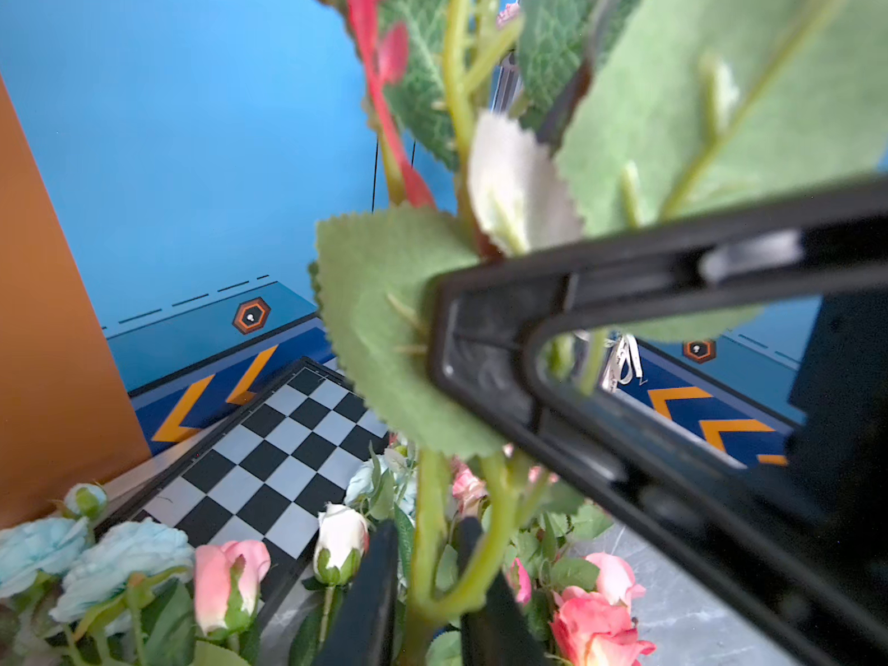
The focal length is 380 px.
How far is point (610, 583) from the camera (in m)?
0.331
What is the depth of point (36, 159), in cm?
25.6
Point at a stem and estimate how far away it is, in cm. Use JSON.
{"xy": [328, 597], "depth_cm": 31.3}
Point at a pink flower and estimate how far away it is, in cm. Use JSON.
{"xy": [593, 627], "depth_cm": 29.2}
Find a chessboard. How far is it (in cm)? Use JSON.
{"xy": [257, 480], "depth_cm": 37.4}
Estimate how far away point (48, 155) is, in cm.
26.0
